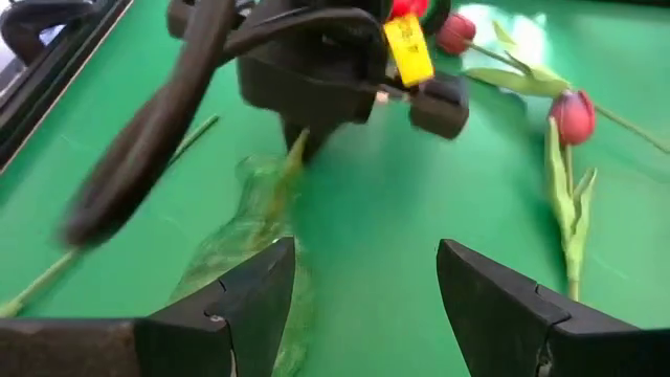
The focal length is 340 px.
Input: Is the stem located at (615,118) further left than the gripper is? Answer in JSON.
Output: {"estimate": false}
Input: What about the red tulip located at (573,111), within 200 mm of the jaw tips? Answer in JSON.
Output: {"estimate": false}
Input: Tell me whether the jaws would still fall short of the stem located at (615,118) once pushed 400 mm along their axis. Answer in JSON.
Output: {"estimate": false}
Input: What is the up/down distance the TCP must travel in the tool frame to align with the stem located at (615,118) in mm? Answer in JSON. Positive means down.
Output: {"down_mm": -15}
